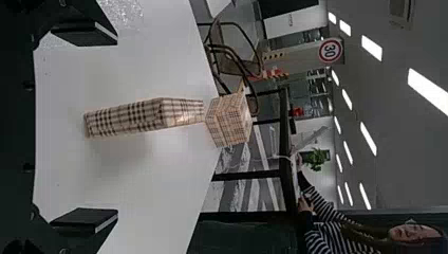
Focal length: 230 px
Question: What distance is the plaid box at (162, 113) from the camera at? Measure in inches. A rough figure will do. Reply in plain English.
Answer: The plaid box at (162, 113) sits 9 in from the camera.

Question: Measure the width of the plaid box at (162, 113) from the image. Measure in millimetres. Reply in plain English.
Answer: The span of the plaid box at (162, 113) from edge to edge is 29 mm.

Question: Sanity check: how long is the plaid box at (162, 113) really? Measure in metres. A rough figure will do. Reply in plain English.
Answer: End to end, the plaid box at (162, 113) spans about 0.14 m.

